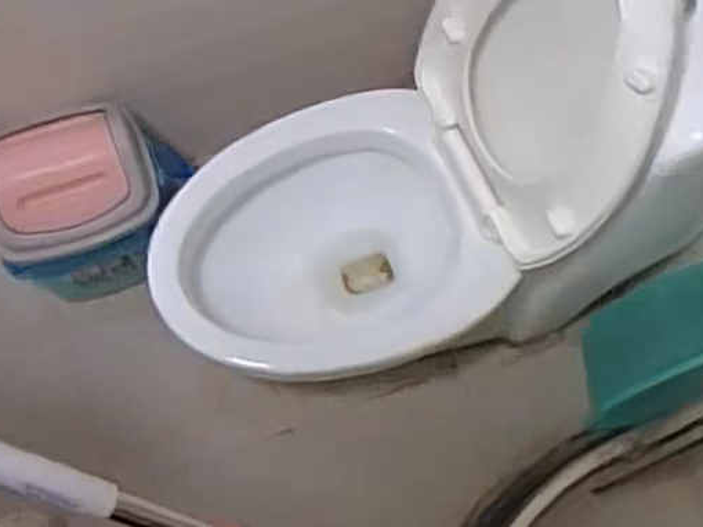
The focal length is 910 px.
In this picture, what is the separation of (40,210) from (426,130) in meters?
0.544

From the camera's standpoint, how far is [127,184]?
1.320 metres

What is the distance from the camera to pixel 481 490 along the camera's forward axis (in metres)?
1.443

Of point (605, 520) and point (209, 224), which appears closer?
point (209, 224)

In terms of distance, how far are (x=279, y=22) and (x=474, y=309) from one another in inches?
24.11

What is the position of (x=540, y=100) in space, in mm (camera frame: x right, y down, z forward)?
(229, -198, 1098)

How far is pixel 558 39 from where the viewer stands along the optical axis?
1.084 metres

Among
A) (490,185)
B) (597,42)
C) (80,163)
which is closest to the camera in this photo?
(597,42)

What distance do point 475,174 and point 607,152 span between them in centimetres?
21.8

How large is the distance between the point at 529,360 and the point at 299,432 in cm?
40.8

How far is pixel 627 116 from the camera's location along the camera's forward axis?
1016 millimetres

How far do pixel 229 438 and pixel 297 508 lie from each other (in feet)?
0.531

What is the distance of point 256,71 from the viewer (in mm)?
1566

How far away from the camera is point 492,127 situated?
1133 mm

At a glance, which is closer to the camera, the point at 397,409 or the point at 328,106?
the point at 328,106

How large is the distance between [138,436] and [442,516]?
51.5cm

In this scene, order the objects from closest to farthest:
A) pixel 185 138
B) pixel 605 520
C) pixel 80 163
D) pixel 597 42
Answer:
pixel 597 42
pixel 80 163
pixel 605 520
pixel 185 138

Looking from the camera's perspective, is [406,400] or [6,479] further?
[406,400]

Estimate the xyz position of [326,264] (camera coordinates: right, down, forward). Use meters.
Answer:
(-0.040, 0.001, 1.479)

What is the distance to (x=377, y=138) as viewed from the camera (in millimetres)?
1287

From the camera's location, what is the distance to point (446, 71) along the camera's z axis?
1.225 m

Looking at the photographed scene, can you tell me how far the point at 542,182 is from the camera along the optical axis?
1.086m

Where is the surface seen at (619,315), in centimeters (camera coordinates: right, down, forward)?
(38.6, 7.5, 130.6)
